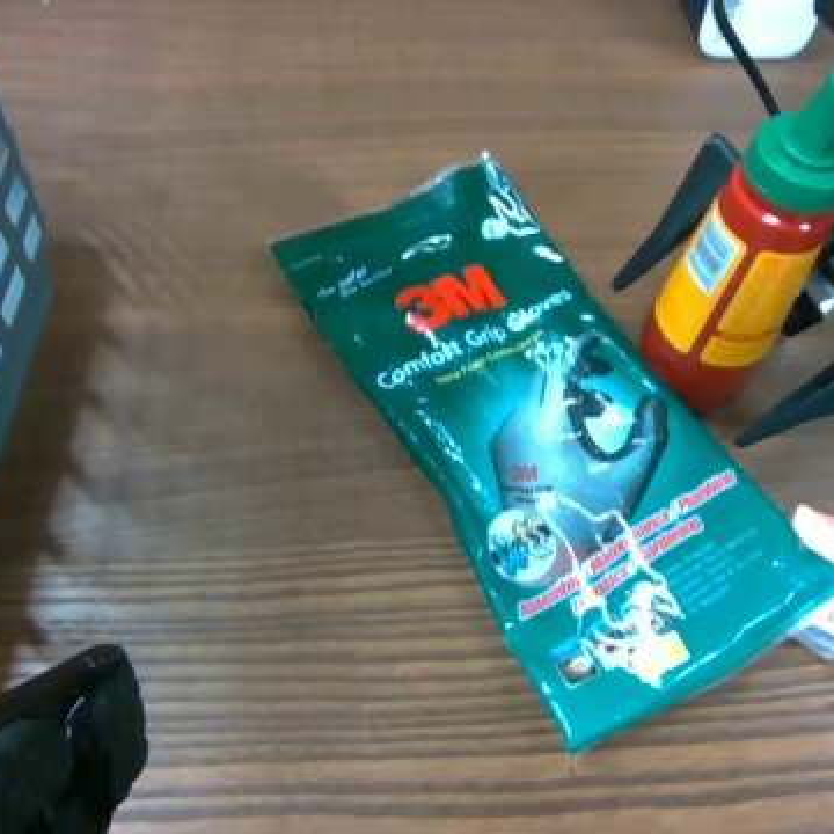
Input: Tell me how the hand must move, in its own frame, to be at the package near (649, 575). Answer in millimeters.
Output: right 61 / down 127 / forward 185
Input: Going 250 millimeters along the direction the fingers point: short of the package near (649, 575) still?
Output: no
